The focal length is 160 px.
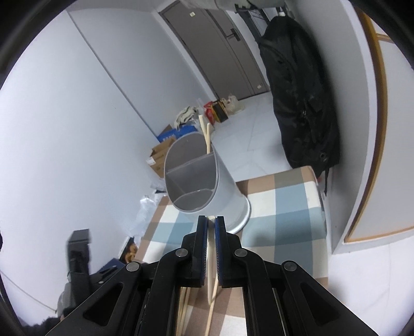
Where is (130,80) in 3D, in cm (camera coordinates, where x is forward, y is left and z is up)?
(114.6, 76.2, 92.7)

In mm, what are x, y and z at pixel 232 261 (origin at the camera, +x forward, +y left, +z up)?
(76, -11, -43)

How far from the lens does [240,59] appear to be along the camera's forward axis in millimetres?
1746

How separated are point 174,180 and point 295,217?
227 mm

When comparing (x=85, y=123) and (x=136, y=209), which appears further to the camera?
(x=136, y=209)

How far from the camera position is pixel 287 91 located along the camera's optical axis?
25.7 centimetres

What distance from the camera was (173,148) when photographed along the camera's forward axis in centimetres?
29.1

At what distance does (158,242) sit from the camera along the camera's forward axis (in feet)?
1.220

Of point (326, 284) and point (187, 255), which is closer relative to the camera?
point (187, 255)

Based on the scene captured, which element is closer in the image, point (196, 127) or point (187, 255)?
point (187, 255)

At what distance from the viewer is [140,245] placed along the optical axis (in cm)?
39.0

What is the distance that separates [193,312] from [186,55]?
8.809 feet

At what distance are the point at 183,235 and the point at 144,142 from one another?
114.4cm

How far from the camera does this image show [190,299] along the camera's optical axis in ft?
0.734

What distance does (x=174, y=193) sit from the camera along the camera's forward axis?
28.3 cm

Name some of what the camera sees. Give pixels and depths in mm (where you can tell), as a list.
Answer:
- single chopstick (210, 268)
- holder (204, 186)
- checked cloth (282, 204): 279 mm

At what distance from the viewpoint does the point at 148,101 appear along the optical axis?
52.41 inches

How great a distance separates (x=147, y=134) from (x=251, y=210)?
4.180 ft
